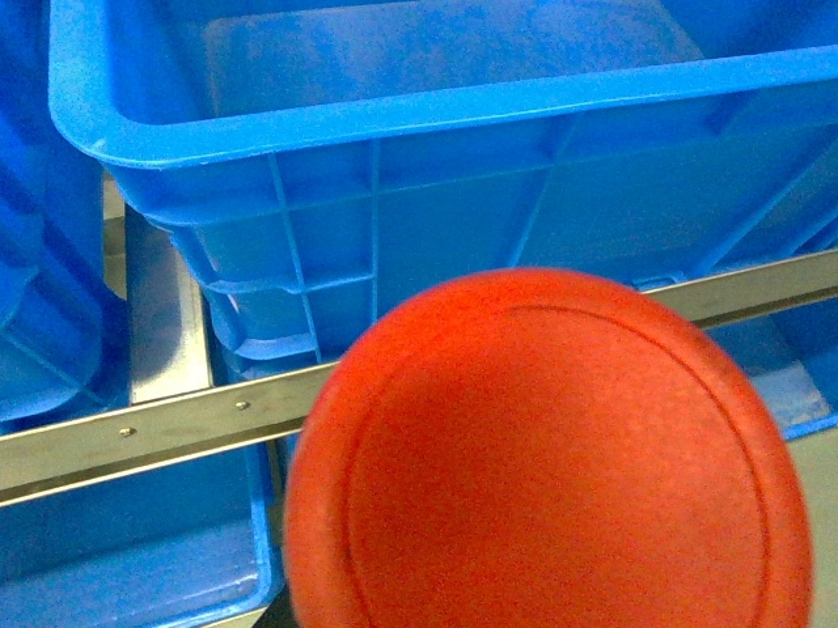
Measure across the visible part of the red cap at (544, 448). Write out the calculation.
Real size ≈ 7.6 cm
Opposite edges: (299, 448), (784, 448)
Apparent size = 784 - 299 = 485 px
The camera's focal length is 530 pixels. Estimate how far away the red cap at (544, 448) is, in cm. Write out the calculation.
Depth = focal length × real size / apparent size = 530 × 7.6 / 485 = 8.3 cm
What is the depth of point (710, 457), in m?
0.083
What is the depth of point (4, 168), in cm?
18.3
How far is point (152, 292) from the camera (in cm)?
26.4
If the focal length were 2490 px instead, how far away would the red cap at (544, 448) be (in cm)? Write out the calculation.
Depth = focal length × real size / apparent size = 2490 × 7.6 / 485 = 39.0 cm
